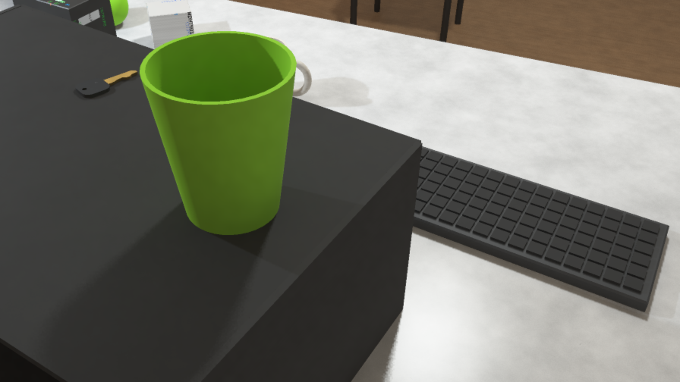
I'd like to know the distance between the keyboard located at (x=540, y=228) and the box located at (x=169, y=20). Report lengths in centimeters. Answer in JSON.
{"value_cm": 63.8}
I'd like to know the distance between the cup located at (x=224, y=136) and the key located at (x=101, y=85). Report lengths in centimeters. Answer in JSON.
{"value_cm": 24.9}
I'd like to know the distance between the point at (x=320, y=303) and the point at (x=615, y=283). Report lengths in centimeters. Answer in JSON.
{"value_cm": 34.0}
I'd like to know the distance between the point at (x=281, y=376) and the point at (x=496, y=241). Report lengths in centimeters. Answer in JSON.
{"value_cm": 33.1}
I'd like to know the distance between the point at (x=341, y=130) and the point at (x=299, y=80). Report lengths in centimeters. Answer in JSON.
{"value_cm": 46.1}
